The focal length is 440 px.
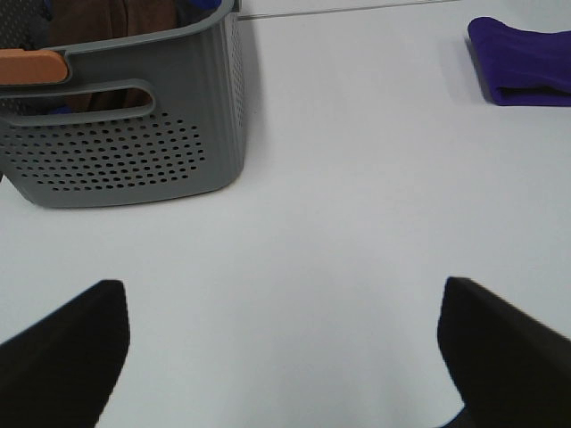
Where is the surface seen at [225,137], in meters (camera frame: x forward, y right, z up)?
(0.403, -0.054, 0.052)

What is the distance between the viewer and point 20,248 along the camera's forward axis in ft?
1.38

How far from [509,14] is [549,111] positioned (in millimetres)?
214

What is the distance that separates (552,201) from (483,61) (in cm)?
21.6

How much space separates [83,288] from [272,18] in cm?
47.5

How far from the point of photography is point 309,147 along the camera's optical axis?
49.8 centimetres

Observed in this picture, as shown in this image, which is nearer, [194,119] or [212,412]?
[212,412]

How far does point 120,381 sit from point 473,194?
14.37 inches

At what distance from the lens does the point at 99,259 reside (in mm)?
411

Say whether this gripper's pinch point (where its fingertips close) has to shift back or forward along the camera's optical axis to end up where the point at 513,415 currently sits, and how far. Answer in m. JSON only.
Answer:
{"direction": "back", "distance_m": 0.032}

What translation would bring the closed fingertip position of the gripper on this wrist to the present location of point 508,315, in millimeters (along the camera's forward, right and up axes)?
(-25, 49, 6)

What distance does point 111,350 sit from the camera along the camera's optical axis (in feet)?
0.36

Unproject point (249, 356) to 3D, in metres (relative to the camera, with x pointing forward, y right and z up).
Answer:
(0.352, -0.027, -0.129)

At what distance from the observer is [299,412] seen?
1.067 feet

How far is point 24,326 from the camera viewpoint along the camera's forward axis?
373mm

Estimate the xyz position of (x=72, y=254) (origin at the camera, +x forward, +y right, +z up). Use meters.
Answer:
(0.416, -0.198, -0.056)

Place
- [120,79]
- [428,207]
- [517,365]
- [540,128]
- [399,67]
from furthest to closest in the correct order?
[399,67] > [540,128] > [428,207] > [120,79] > [517,365]

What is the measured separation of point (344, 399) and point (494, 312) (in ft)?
0.87

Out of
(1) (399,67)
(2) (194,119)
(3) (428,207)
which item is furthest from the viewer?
(1) (399,67)

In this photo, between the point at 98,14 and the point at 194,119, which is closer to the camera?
the point at 194,119

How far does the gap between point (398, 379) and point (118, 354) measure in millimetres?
278

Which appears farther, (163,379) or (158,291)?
(158,291)

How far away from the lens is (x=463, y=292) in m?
0.11

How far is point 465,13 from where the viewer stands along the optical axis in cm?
66.3

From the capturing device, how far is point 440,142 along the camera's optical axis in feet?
1.63

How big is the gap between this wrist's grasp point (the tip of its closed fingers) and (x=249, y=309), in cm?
26.6

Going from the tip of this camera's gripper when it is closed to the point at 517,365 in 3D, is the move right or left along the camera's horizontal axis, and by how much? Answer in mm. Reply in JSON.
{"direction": "right", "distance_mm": 46}
